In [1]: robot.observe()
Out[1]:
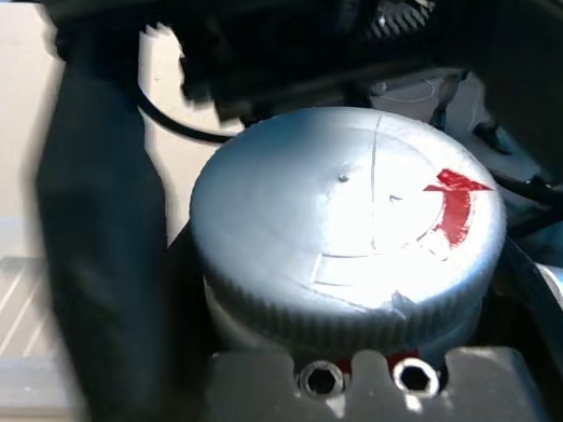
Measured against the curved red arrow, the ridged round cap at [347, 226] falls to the left in the image.
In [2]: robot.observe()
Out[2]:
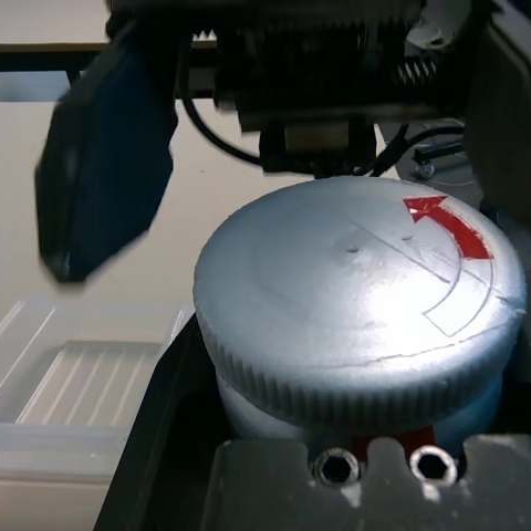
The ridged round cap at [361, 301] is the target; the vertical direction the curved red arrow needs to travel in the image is down.
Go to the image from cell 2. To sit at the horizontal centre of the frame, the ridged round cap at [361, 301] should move left.
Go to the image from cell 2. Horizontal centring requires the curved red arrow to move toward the left.
